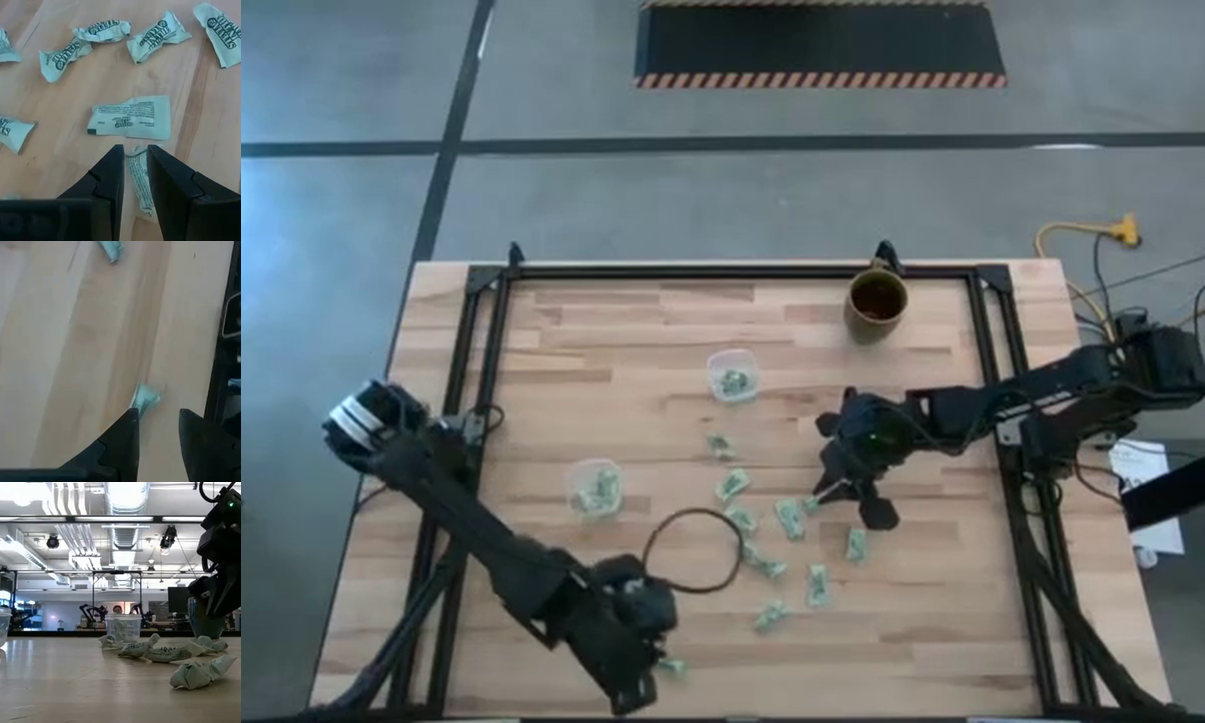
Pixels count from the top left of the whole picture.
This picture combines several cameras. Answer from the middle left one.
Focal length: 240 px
Looking down the gripper's axis, how far ahead of the tips is the edge sachet seen at (x=146, y=398)?
Answer: about 9.2 cm
Give the lateral move that would center the gripper on the edge sachet seen at (x=146, y=398).
Answer: 0.4 cm to the left
